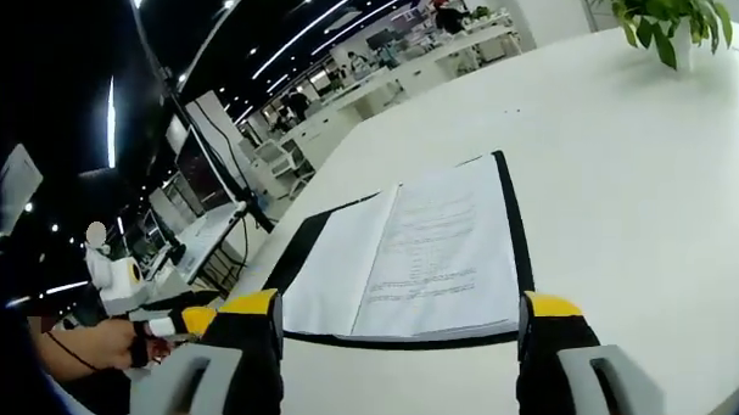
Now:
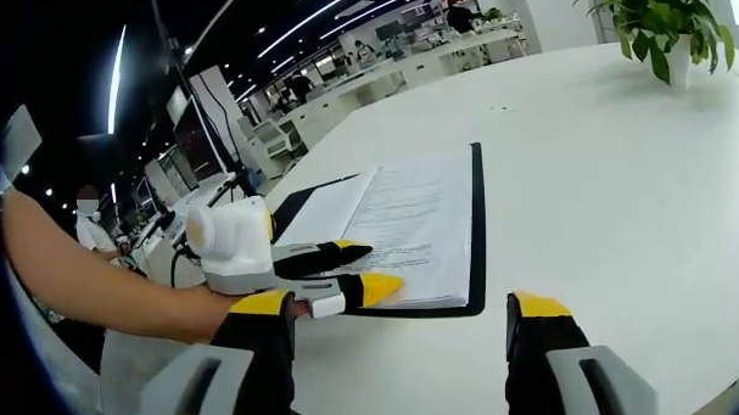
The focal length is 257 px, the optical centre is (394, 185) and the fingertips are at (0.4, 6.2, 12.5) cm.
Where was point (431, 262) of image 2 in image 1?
[478, 287]
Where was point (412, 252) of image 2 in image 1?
[454, 278]
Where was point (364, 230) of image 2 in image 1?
[396, 256]
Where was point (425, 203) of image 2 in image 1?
[458, 222]
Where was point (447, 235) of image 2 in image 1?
[489, 256]
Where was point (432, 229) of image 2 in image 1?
[472, 250]
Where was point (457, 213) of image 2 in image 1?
[494, 231]
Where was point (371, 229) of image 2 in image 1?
[404, 254]
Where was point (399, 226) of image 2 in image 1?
[435, 250]
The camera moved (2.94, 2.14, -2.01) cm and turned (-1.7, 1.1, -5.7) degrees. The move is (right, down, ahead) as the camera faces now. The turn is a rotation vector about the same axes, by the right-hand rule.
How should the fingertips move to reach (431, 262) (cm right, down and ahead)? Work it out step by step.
Match in image 1: (478, 287)
Lens distortion: too large to triangulate
Depth by eye ≈ 25.4 cm
Right of the camera ≈ 3.8 cm
Down from the camera ≈ 7.9 cm
From the fingertips = (right, down, depth) − fingertips = (3.8, 7.9, 25.4) − (0.4, 6.2, 12.5) = (3.4, 1.7, 12.9) cm
Is that point where the fingertips would close? no
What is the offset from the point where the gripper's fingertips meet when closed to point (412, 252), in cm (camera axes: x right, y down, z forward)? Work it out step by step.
Match in image 1: (454, 278)
Lens distortion: too large to triangulate
Depth by eye ≈ 28.0 cm
Right of the camera ≈ 2.0 cm
Down from the camera ≈ 7.5 cm
From the fingertips = (right, down, depth) − fingertips = (2.0, 7.5, 28.0) − (0.4, 6.2, 12.5) = (1.6, 1.3, 15.5) cm
Is that point where the fingertips would close? no
